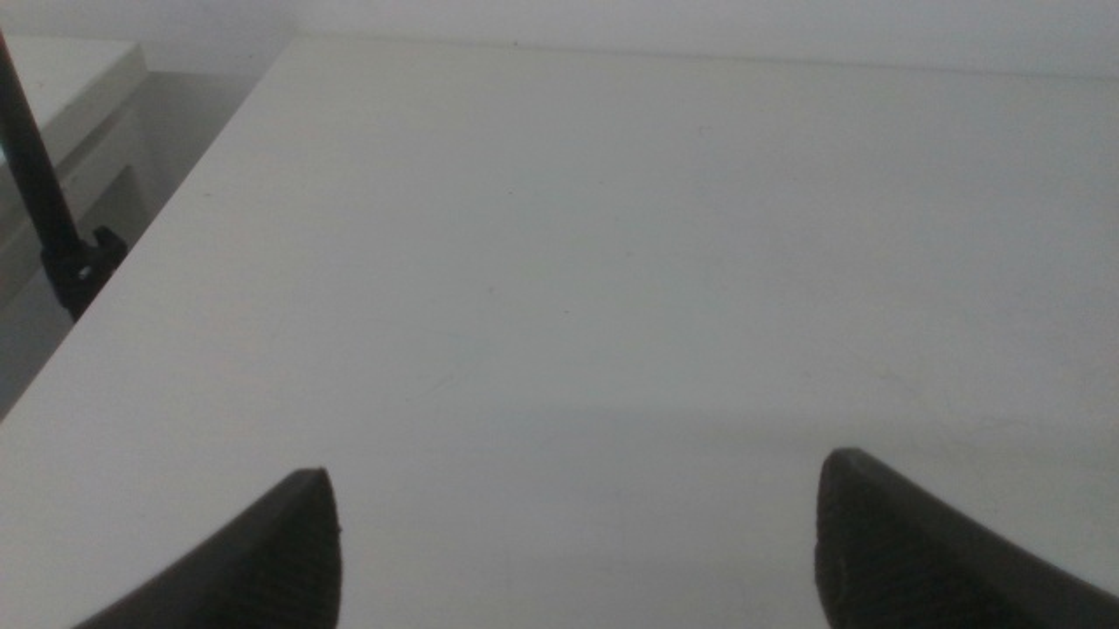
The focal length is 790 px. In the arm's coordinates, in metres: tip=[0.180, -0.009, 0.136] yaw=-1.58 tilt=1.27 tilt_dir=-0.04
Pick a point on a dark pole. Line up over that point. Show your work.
Dark pole: pixel (42, 193)
Going straight down, the gripper lands: below the image
Offset right in the image: about -0.275 m
Offset up in the image: about 0.310 m
Image right, in the arm's axes = (cos(yaw), sin(yaw)) = (cos(-1.58), sin(-1.58)) = (-0.009, -1.000)
Image up, in the arm's axes = (-sin(yaw), cos(yaw)) = (1.000, -0.009)
Move = offset right * image right + offset up * image up = -0.275 * (-0.009, -1.000) + 0.310 * (1.000, -0.009) = (0.312, 0.272) m
New position = tip + move = (0.180, -0.009) + (0.312, 0.272) = (0.492, 0.263) m
Length of the move = sqrt(0.312^2 + 0.272^2) = 0.414 m
Lined up before moving (within 0.02 m)? 0.414 >= 0.02, so no
